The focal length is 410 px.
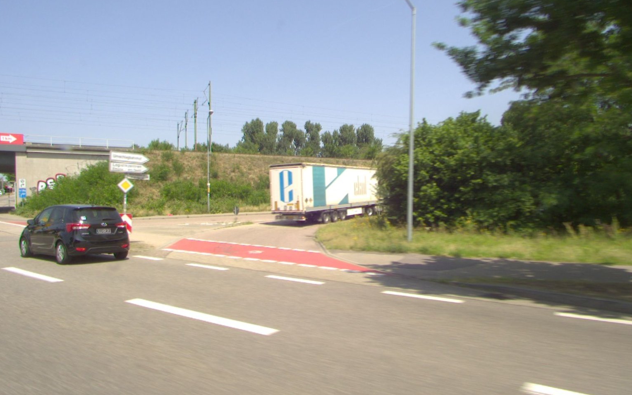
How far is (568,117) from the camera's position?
15415 millimetres

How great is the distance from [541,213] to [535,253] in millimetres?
5231

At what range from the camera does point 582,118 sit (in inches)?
609

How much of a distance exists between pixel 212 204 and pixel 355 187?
1406 cm

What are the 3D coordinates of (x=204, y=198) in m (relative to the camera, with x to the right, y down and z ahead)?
(-10.62, 0.13, 38.82)

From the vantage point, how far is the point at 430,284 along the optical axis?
28.9ft

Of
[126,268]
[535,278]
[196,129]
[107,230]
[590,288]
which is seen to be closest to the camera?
[590,288]

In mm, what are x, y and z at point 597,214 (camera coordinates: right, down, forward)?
(11072, 632, 15949)

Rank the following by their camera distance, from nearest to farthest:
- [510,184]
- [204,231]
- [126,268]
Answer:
[126,268]
[510,184]
[204,231]

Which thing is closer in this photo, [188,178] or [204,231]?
[204,231]

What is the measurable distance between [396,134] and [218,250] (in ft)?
39.1

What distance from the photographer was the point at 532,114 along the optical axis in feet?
50.4

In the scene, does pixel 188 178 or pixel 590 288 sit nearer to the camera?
pixel 590 288

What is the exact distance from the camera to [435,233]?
15.7 meters

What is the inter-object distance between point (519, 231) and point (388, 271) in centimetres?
843

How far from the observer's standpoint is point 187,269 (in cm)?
1016

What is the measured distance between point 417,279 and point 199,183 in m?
36.0

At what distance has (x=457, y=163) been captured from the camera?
17590 mm

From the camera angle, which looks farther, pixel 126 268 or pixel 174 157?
pixel 174 157

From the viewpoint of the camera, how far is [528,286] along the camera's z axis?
8063 mm

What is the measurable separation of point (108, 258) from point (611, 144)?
684 inches

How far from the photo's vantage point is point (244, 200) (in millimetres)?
42474

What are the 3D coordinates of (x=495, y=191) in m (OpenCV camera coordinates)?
(7.66, -0.23, 17.34)
